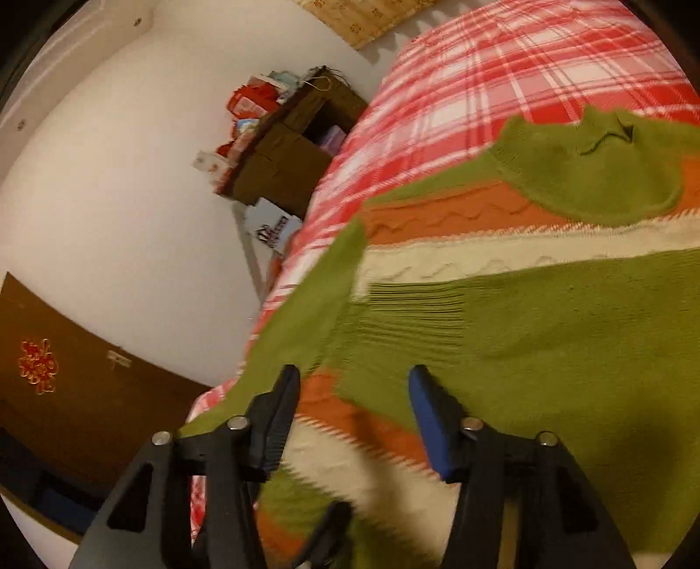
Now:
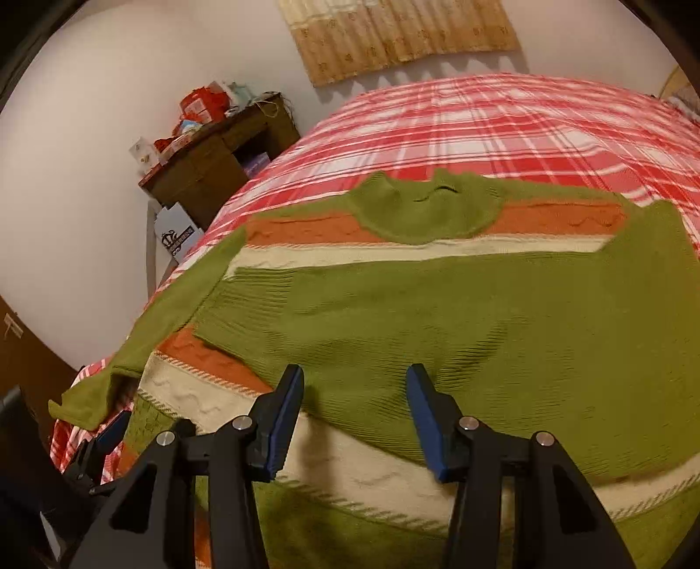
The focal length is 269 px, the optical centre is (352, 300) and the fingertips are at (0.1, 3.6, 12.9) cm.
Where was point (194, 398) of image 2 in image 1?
[348, 471]
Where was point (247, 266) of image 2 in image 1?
[383, 278]
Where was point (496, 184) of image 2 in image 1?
[659, 126]
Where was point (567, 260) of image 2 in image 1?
out of view
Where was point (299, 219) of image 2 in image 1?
[432, 198]
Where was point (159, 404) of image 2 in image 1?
[302, 475]
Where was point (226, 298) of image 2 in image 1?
[368, 333]
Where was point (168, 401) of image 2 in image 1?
[315, 473]
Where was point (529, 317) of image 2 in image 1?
out of view
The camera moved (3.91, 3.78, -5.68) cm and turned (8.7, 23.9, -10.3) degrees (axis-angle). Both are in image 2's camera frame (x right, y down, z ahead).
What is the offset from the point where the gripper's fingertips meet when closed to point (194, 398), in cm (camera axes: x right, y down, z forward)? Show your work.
In image 1: (348, 471)
Lens distortion: large, but it has little effect on this depth
Without the rotation = (348, 471) rotated by (-8.7, -23.9, 10.3) degrees = (174, 550)
Disparity in y = 550 - 398 = 152 px
Pixels from centre = 550 - 300 = 250 px
Depth = (focal length × move down - pixels from centre × move ahead) / disparity = (269 × 3.78 - 250 × (-5.68)) / 152 = (1016.82 - (-1420)) / 152 = 2436.82 / 152 = 16.0 cm
Right of the camera ≈ -11.3 cm
Down from the camera ≈ 7.0 cm
Offset = (right, down, depth) - fingertips = (-11.3, 7.0, 16.0) - (0.1, 3.6, 12.9) = (-11.4, 3.4, 3.1) cm
Between the fingers? no
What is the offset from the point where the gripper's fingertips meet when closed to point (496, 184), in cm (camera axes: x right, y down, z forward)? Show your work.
In image 1: (659, 126)
Lens distortion: too large to triangulate
Estimated depth ≈ 18.3 cm
Right of the camera ≈ 11.9 cm
Down from the camera ≈ -9.5 cm
Offset = (right, down, depth) - fingertips = (11.9, -9.5, 18.3) - (0.1, 3.6, 12.9) = (11.8, -13.1, 5.4) cm
Between the fingers? no
